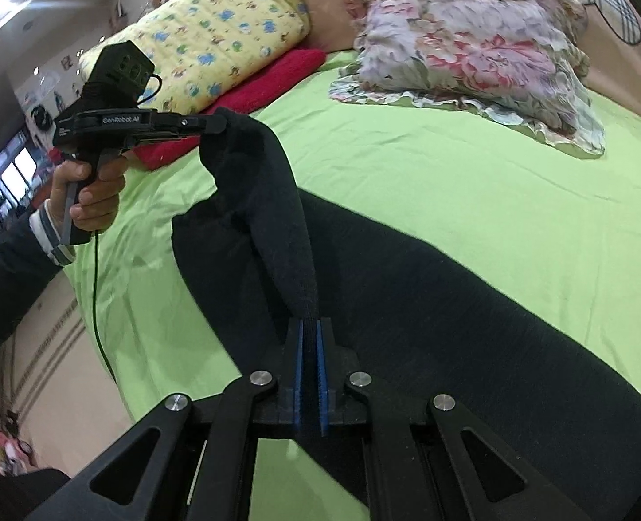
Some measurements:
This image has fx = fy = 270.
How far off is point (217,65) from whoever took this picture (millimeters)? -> Seen from the camera, point (217,65) lies at a depth of 413 mm.
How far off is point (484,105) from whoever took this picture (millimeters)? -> Seen from the camera, point (484,105) lies at a depth of 287 mm.
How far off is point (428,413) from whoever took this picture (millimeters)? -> Seen from the camera, point (428,413) lies at a depth of 66 mm.
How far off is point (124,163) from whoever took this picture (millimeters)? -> Seen from the camera, point (124,163) lies at a depth of 205 mm.
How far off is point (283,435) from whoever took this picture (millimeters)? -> Seen from the camera, point (283,435) lies at a depth of 70 mm.
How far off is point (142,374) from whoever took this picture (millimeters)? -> Seen from the camera, point (142,374) lies at a depth of 198 mm.
